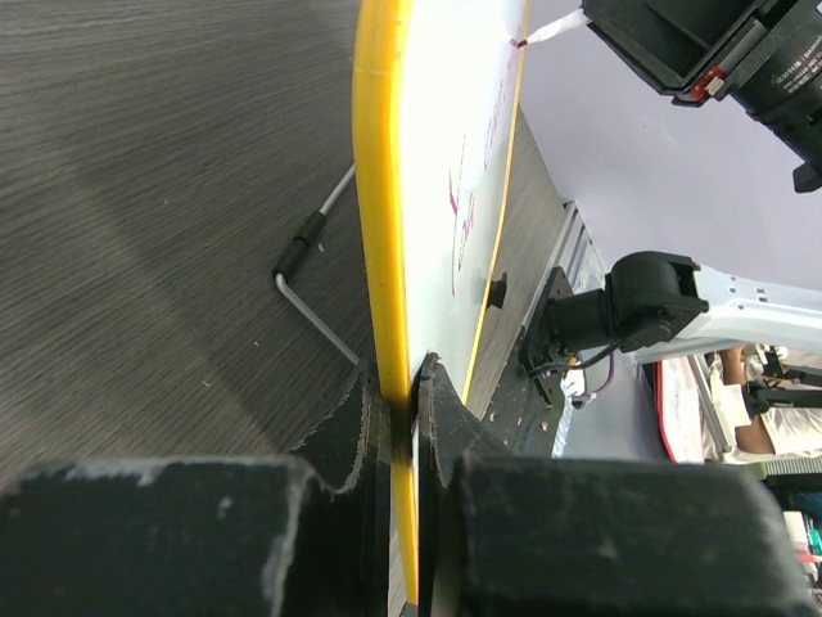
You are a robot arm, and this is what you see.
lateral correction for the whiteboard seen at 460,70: Right.
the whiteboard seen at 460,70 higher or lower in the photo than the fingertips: Higher.
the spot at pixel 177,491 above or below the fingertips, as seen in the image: Below.
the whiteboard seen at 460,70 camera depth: 0.13 m.
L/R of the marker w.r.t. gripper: Right.
